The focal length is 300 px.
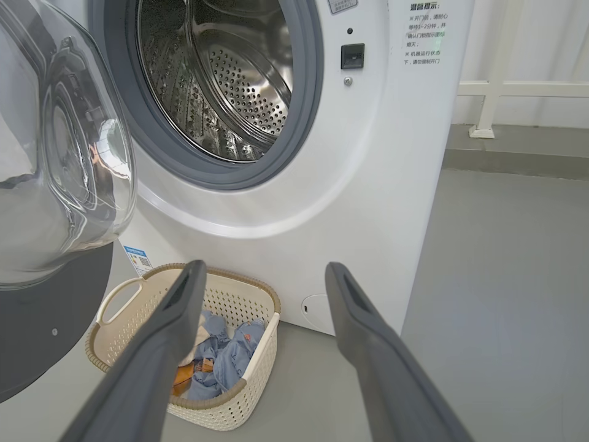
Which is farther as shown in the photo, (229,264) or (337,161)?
(229,264)

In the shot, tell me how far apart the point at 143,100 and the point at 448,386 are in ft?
2.079

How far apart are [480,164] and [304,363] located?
847mm

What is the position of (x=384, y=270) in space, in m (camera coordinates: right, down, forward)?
(0.114, 0.063, 0.408)

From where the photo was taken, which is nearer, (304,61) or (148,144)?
(304,61)

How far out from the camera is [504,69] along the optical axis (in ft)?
3.033

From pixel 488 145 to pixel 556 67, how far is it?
273 millimetres

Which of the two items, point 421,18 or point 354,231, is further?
point 354,231

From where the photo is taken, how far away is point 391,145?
31.3cm

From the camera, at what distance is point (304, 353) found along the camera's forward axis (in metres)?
0.536

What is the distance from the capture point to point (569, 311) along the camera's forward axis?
1.903 feet

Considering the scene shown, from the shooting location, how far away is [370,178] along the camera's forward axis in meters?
0.340

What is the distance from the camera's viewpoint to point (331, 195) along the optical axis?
1.240 ft

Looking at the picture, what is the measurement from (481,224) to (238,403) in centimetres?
71.1

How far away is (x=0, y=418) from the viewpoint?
445 mm

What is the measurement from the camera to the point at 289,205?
421 millimetres

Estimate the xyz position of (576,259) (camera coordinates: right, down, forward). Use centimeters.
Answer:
(58.5, 8.0, 68.6)

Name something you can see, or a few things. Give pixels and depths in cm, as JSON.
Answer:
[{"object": "blue label", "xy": [137, 260], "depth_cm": 63.5}]
